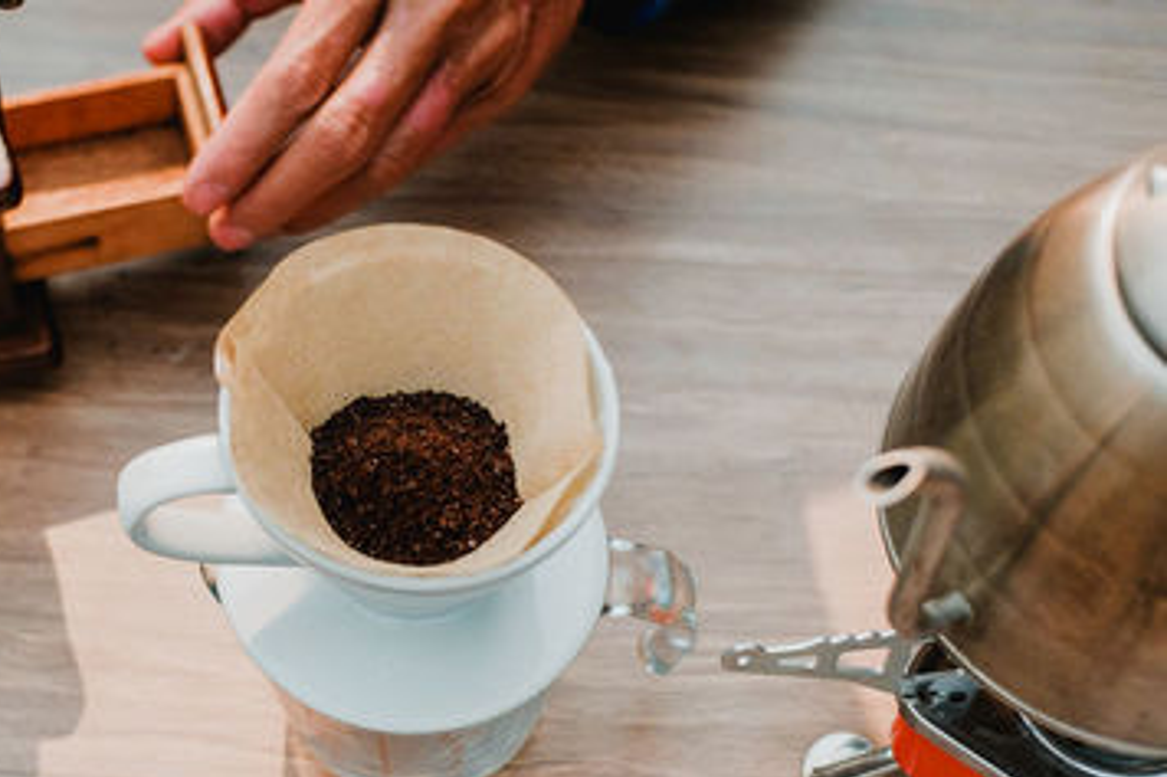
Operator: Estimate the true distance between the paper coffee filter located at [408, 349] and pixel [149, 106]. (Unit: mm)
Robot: Approx. 219 millimeters.
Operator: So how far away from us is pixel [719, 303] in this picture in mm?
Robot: Approx. 820 millimeters.
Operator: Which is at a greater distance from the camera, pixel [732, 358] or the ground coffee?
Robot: Pixel [732, 358].
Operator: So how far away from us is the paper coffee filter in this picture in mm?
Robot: Approx. 654 millimeters.
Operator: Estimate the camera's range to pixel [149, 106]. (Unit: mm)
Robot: Approx. 819 millimeters.
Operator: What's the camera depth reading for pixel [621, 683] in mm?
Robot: Approx. 749 millimeters.
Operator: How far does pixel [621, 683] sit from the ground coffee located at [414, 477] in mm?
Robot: Approx. 155 millimeters.
